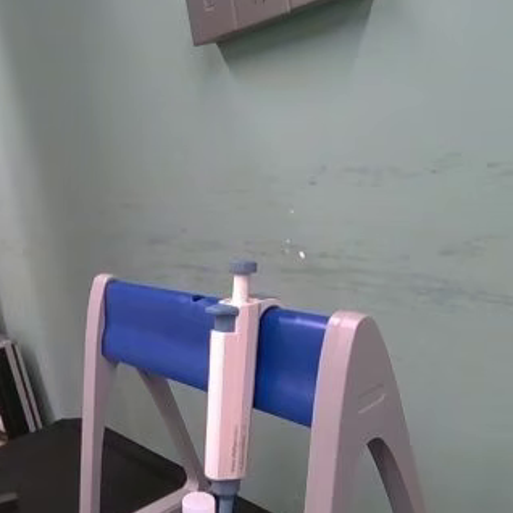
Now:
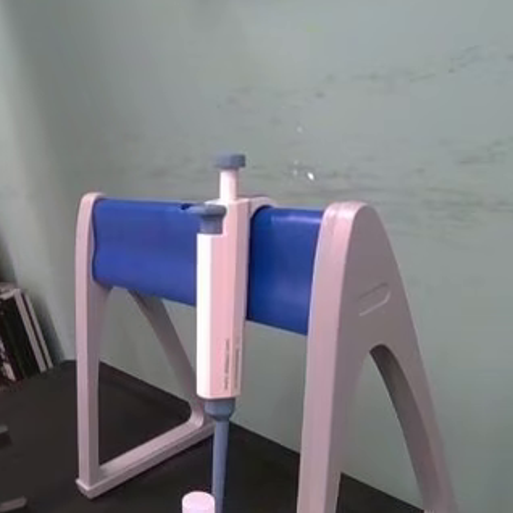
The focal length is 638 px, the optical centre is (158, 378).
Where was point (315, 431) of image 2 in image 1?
[316, 511]
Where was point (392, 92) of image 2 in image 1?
[380, 186]
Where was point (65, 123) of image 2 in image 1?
[65, 187]
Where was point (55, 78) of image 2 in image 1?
[58, 145]
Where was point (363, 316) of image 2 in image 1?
[362, 413]
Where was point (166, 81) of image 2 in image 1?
[167, 158]
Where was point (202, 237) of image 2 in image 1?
[216, 334]
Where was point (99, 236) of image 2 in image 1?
[110, 316]
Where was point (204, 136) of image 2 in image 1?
[200, 210]
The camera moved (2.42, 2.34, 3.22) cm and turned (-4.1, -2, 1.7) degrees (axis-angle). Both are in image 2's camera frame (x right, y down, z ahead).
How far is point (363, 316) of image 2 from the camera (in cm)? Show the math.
Same point in image 1: (362, 413)
Lens distortion: small
Corrected for the turn = (362, 413) rotated by (4.1, 2, -1.7) degrees = (387, 361)
Shift in y = 361 - 316 = 45 px
Pixels from centre = 361 - 378 = -17 px
Depth = (focal length × move down - pixels from centre × move ahead) / shift = (638 × 2.34 - (-17) × 3.22) / 45 = (1492.92 - (-54.74)) / 45 = 1547.66 / 45 = 34.4 cm
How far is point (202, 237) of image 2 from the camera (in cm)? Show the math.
Same point in image 1: (216, 334)
Lens distortion: small
Corrected for the turn = (216, 334) rotated by (4.1, 2, -1.7) degrees = (237, 286)
Shift in y = 286 - 237 = 49 px
Pixels from centre = 286 - 378 = -92 px
Depth = (focal length × move down - pixels from centre × move ahead) / shift = (638 × 2.34 - (-92) × 3.22) / 49 = (1492.92 - (-296.24)) / 49 = 1789.16 / 49 = 36.5 cm
